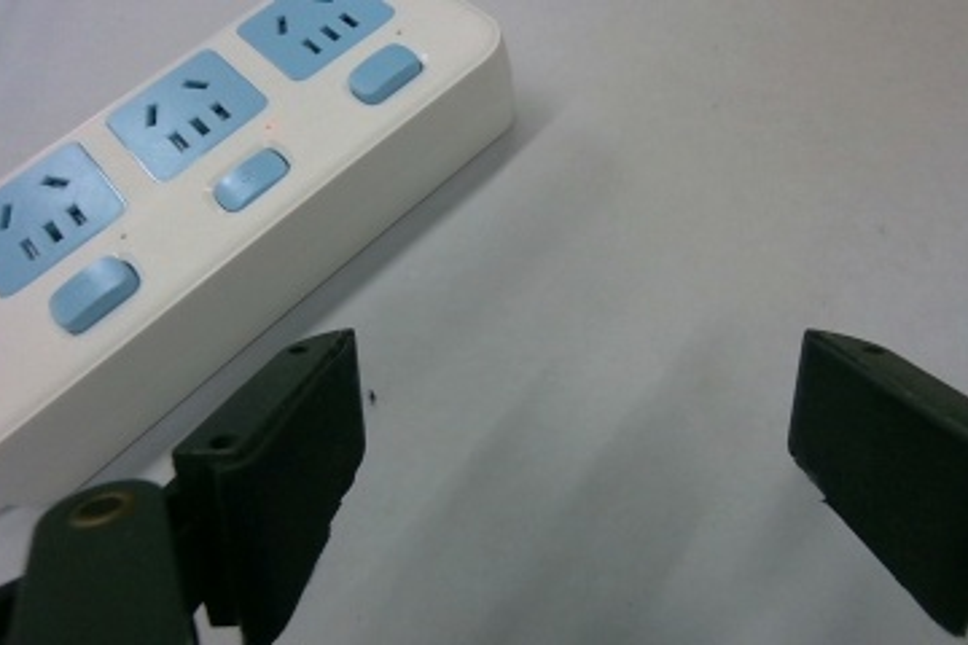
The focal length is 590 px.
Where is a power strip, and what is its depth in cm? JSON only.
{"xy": [173, 221], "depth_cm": 13.5}
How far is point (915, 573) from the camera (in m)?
0.072
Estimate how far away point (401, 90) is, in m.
0.145
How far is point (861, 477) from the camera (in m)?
0.081
